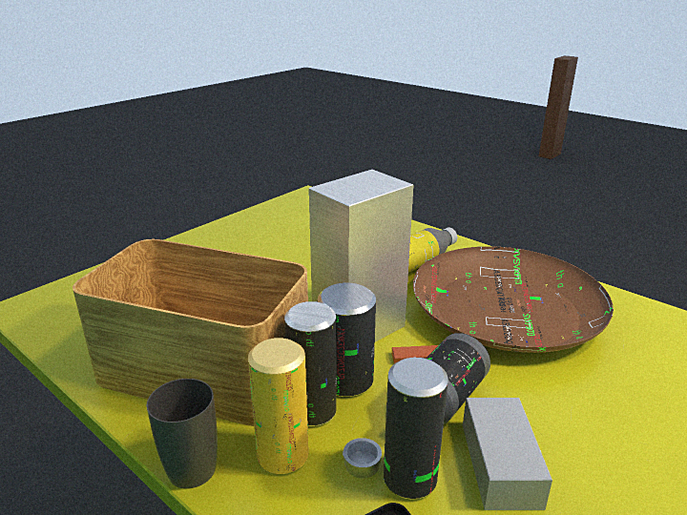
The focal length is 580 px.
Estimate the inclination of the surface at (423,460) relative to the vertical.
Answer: 0°
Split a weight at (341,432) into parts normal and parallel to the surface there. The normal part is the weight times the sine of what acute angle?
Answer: 90°
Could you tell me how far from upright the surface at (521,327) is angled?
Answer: 90°
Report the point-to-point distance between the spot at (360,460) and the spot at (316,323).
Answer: 15 centimeters
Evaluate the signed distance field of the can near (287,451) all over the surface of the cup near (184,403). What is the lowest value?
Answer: 4 centimeters
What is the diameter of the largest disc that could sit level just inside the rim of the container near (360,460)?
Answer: 3 centimeters
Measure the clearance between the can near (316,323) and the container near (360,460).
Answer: 5 centimeters
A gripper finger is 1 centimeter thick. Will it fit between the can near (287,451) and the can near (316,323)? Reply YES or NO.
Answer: YES
